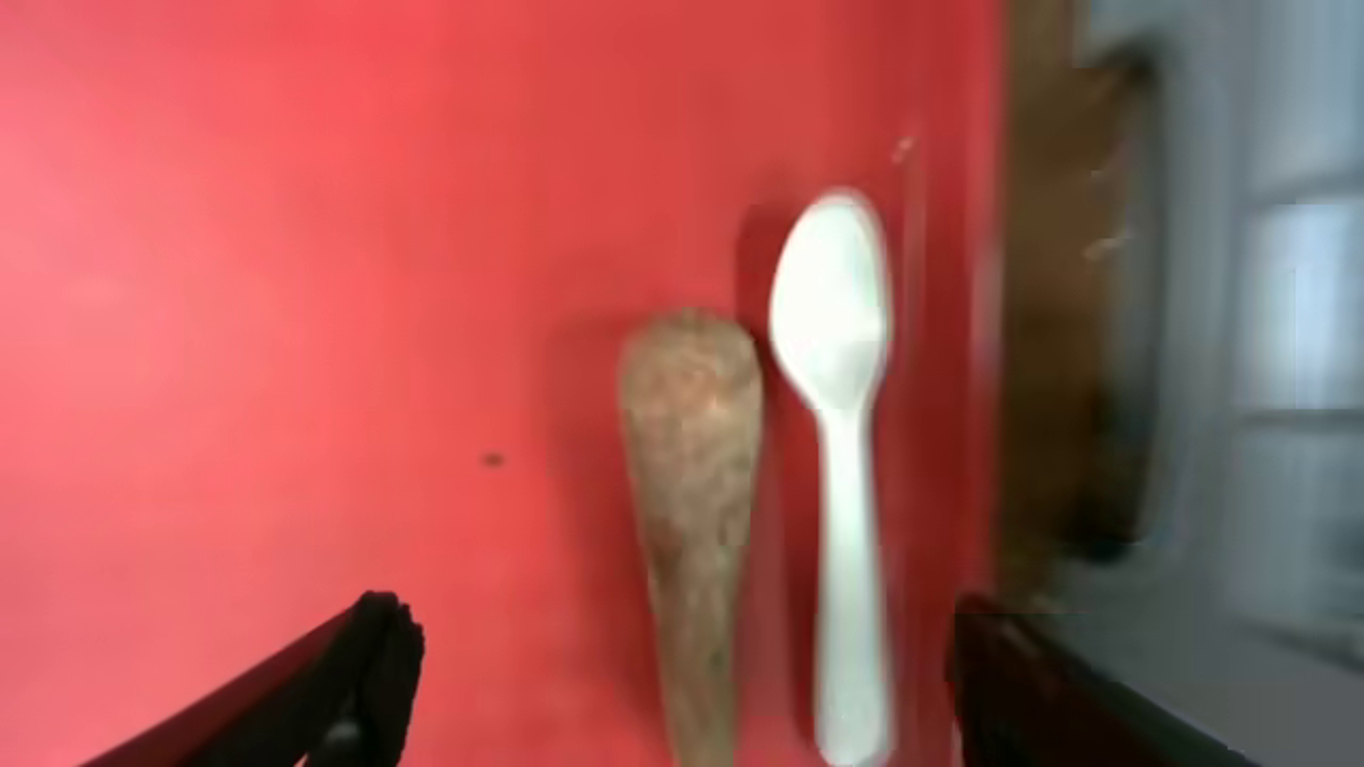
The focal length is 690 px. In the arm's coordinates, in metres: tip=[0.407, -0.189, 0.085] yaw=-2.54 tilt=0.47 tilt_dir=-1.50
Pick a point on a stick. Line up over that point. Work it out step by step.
Stick: pixel (693, 493)
Spot straight below the gripper: (593, 496)
Error right in the picture ~ 0.020 m
Error up in the picture ~ 0.006 m
Picture right, in the arm's axes = (cos(yaw), sin(yaw)) = (cos(-2.54), sin(-2.54)) = (-0.824, -0.566)
Picture up, in the arm's axes = (-sin(yaw), cos(yaw)) = (0.566, -0.824)
Move = error right * picture right + error up * picture up = 0.020 * (-0.824, -0.566) + 0.006 * (0.566, -0.824) = (-0.013, -0.016) m
Goal = tip + move = (0.407, -0.189) + (-0.013, -0.016) = (0.394, -0.205) m
Distance to move = sqrt((-0.013)**2 + (-0.016)**2) = 0.021 m
Already lined up (within 0.02 m)? 0.021 >= 0.02, so no
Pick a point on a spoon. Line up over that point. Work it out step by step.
Spoon: pixel (842, 427)
Spot straight below the gripper: (593, 496)
Error right in the picture ~ 0.065 m
Error up in the picture ~ 0.019 m
Picture right, in the arm's axes = (cos(yaw), sin(yaw)) = (cos(-2.54), sin(-2.54)) = (-0.824, -0.566)
Picture up, in the arm's axes = (-sin(yaw), cos(yaw)) = (0.566, -0.824)
Move = error right * picture right + error up * picture up = 0.065 * (-0.824, -0.566) + 0.019 * (0.566, -0.824) = (-0.043, -0.052) m
Goal = tip + move = (0.407, -0.189) + (-0.043, -0.052) = (0.364, -0.241) m
Distance to move = sqrt((-0.043)**2 + (-0.052)**2) = 0.067 m
Already lined up (within 0.02 m)? 0.067 >= 0.02, so no
